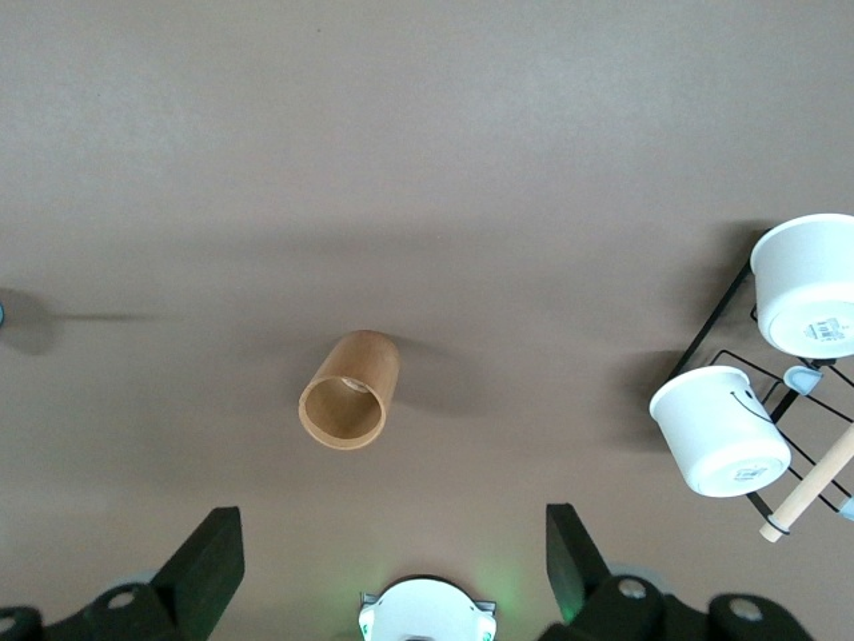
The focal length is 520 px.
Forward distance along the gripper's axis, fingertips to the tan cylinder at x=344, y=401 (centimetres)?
39.0 centimetres
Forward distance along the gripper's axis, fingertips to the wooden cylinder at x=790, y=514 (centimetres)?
25.1 centimetres
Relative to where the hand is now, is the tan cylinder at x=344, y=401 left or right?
Left
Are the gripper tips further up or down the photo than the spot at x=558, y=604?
Up
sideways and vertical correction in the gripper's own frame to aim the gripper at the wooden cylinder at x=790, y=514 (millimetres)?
317 millimetres right / 133 millimetres down
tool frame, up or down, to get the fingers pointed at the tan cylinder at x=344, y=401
Down
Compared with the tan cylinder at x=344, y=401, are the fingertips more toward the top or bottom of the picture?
Bottom
